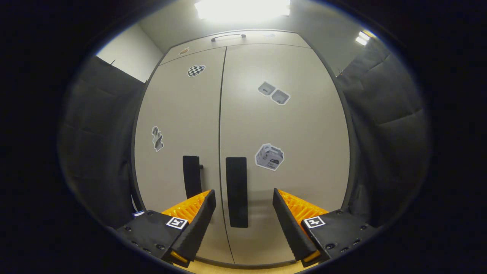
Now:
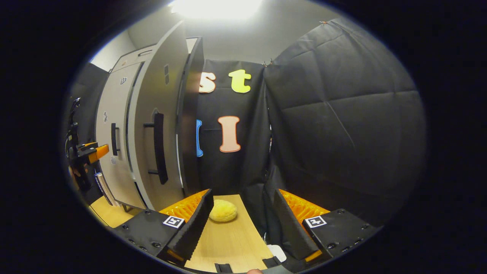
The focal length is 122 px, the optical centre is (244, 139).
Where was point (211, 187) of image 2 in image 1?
hidden
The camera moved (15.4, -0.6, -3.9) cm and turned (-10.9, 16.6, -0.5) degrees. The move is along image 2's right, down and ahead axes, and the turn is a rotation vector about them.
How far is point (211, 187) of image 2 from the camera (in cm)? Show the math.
Same point in image 1: hidden, so can't triangulate
Depth by eye ≈ 26.2 cm
